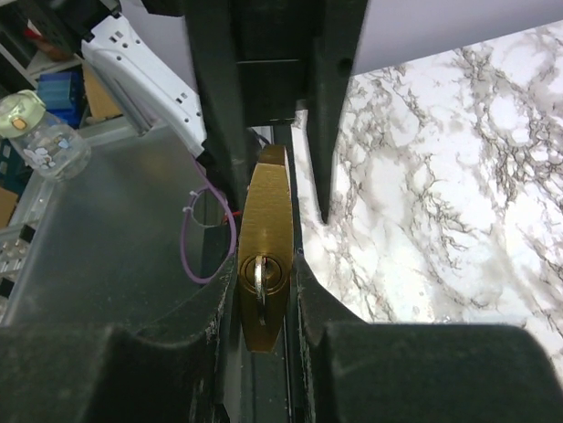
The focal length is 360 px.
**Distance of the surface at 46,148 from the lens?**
72.6 cm

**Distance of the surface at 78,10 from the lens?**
41.8 cm

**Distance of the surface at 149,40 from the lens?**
67.8 cm

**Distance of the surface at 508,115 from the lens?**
56.4 cm

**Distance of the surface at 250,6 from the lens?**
16.8 cm

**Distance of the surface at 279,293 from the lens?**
11.4 cm

